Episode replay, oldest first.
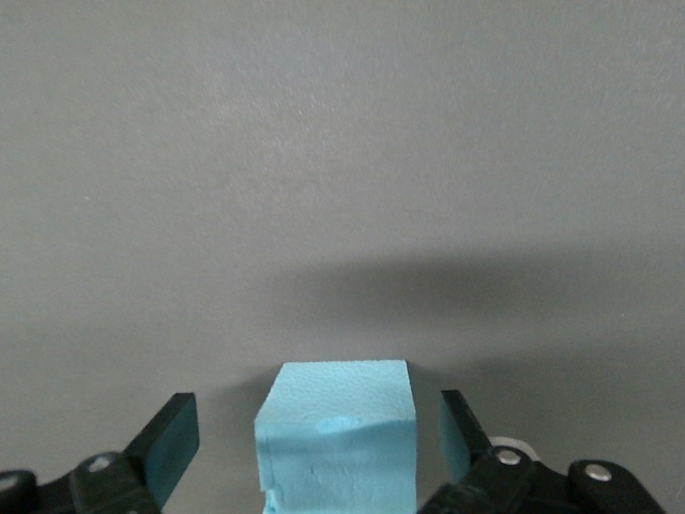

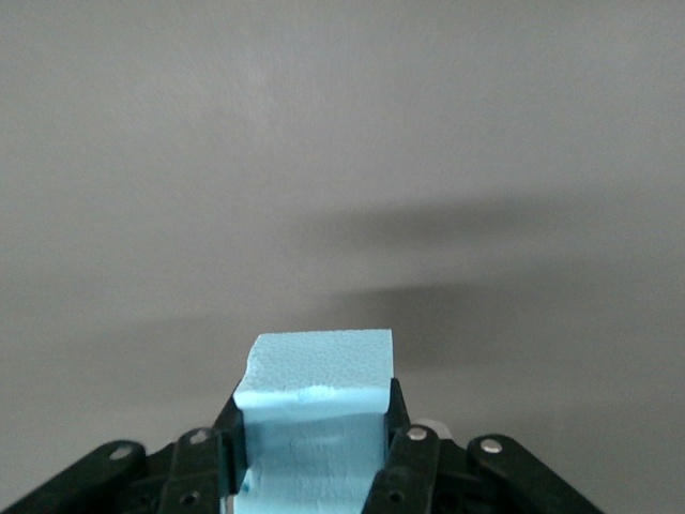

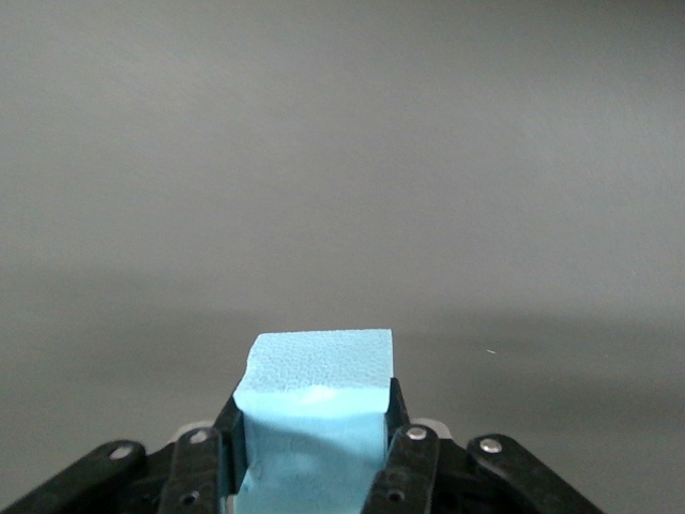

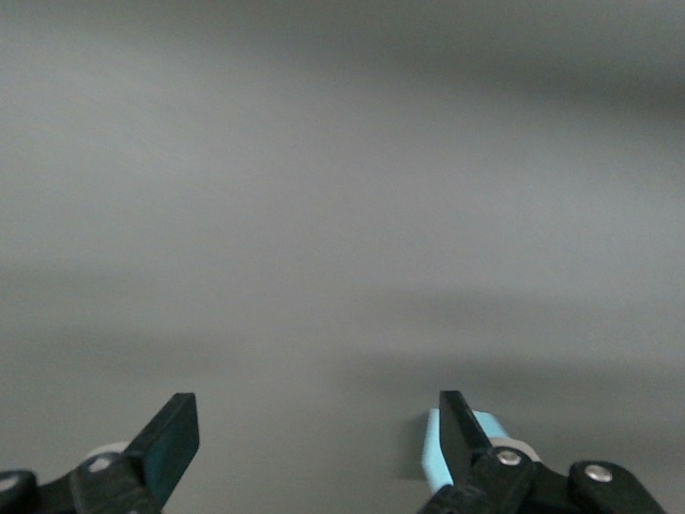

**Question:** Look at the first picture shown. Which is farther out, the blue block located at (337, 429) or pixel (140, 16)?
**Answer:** Pixel (140, 16) is the more distant one.

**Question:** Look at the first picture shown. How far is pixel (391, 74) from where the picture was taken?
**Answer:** Around 0.179 m.

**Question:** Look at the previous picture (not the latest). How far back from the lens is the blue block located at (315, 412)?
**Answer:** Its depth is about 0.127 m.

